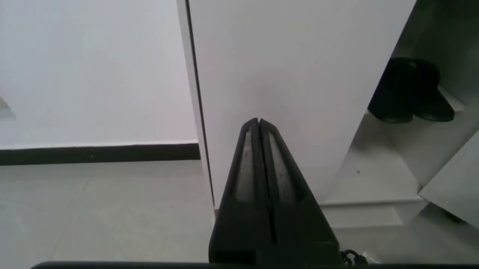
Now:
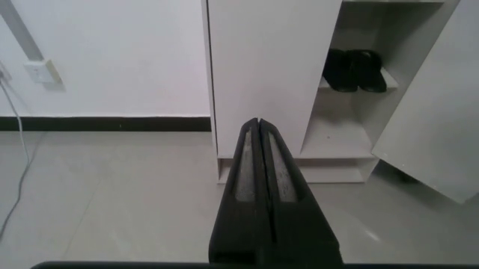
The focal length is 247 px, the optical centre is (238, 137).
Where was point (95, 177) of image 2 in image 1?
[55, 230]
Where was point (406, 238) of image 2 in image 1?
out of view
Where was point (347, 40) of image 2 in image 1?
hidden
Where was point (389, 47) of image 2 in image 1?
[447, 53]
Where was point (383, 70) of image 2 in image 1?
[440, 87]
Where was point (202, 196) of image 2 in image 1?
[194, 254]
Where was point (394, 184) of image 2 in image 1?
[442, 227]
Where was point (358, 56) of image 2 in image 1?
[402, 67]
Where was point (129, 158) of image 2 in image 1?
[100, 201]
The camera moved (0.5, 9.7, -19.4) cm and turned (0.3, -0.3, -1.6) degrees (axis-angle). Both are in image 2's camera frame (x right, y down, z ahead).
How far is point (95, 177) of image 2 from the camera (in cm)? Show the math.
Match in image 1: (55, 230)
Lens distortion: small
Without the rotation = (55, 230) rotated by (-0.3, 0.3, 1.6) degrees = (54, 226)
Shift in y = 226 - 177 = 49 px
Pixels from centre = 226 - 137 = 89 px
Depth = (focal length * move down - pixels from centre * move ahead) / shift = (247 * 9.7 - 89 * (-19.4)) / 49 = (2395.9 - (-1726.6)) / 49 = 4122.5 / 49 = 84.1 cm
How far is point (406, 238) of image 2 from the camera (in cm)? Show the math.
Match in image 1: out of view, so can't triangulate
Depth ~ 72.0 cm
